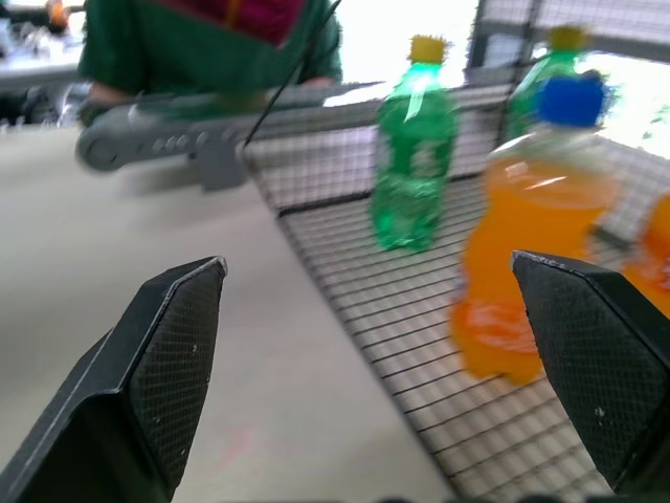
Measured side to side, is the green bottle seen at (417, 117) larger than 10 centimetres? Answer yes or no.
No.

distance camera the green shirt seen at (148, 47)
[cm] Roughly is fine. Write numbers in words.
Seventy-eight centimetres.

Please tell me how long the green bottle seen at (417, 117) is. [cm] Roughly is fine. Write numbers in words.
Sixteen centimetres.

